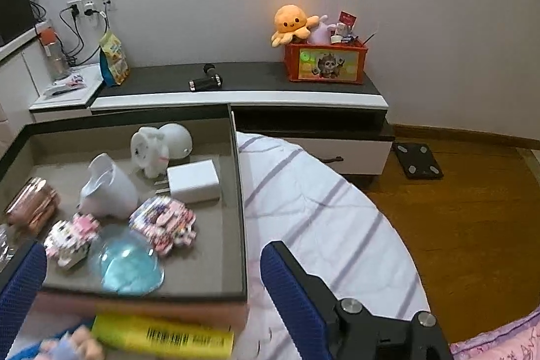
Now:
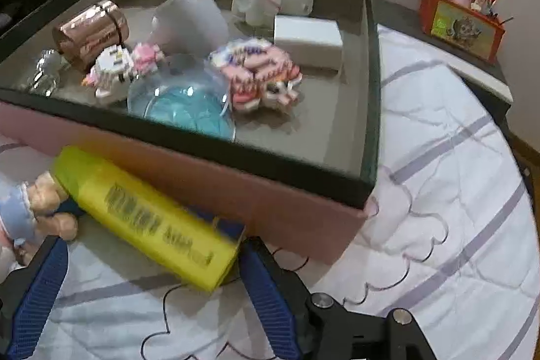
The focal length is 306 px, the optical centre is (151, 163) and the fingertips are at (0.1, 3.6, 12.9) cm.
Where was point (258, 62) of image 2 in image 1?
[166, 220]
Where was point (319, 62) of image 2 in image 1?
[205, 197]
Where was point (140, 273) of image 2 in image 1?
out of view
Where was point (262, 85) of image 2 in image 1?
[172, 235]
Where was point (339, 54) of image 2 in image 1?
[217, 187]
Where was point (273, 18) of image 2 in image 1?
[165, 169]
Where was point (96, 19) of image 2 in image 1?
[34, 195]
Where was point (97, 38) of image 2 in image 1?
[40, 211]
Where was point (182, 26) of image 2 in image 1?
[107, 203]
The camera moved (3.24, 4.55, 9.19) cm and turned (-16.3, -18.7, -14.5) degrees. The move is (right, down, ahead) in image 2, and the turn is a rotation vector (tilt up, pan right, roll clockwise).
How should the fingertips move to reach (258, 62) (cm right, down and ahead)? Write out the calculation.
In image 1: (166, 220)
Lens distortion: too large to triangulate
Depth by eye ≈ 15.9 cm
Right of the camera ≈ 6.1 cm
Down from the camera ≈ -5.7 cm
Offset = (right, down, depth) - fingertips = (6.1, -5.7, 15.9) - (0.1, 3.6, 12.9) = (6.0, -9.3, 3.0) cm
Is that point where the fingertips would close? no
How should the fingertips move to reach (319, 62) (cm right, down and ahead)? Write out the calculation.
In image 1: (205, 197)
Lens distortion: too large to triangulate
Depth by eye ≈ 17.6 cm
Right of the camera ≈ 11.4 cm
Down from the camera ≈ -6.9 cm
Offset = (right, down, depth) - fingertips = (11.4, -6.9, 17.6) - (0.1, 3.6, 12.9) = (11.3, -10.5, 4.7) cm
Is that point where the fingertips would close? no
